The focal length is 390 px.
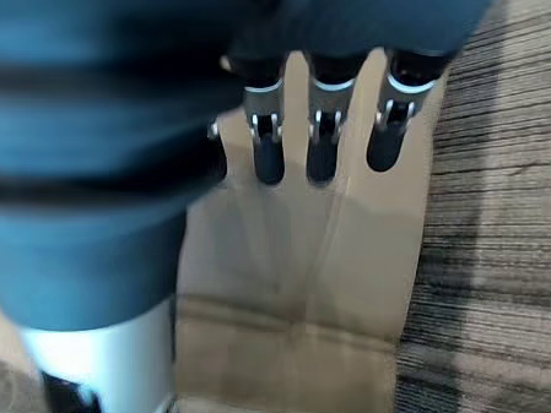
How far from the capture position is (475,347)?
311 millimetres

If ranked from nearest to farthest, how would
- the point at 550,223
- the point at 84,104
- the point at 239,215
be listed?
the point at 84,104 < the point at 239,215 < the point at 550,223

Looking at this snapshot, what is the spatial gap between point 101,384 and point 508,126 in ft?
1.287

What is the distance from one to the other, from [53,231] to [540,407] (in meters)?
0.348

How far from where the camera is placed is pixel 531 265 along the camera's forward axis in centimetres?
31.2

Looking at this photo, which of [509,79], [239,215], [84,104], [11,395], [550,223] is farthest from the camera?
[509,79]

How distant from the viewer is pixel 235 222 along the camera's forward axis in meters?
0.162

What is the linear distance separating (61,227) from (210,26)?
0.030 meters

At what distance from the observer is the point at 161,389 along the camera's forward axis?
0.227 feet

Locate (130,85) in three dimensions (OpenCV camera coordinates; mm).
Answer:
(-15, -12, 41)

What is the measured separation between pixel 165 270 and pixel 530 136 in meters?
0.376

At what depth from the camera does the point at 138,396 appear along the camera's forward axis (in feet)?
0.207

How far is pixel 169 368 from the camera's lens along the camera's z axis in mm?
72

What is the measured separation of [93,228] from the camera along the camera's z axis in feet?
0.151

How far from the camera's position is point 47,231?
0.044 metres

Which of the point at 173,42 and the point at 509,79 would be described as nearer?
the point at 173,42

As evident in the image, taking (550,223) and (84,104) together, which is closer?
(84,104)

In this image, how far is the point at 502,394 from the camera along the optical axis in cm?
29.1

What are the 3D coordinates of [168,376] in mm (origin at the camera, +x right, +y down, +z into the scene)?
(-21, 34, 73)

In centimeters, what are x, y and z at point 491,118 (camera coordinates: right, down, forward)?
(19.1, -7.7, 37.2)

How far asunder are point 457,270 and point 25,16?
0.355 metres

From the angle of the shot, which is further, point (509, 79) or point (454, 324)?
point (509, 79)

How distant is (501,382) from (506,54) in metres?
0.290
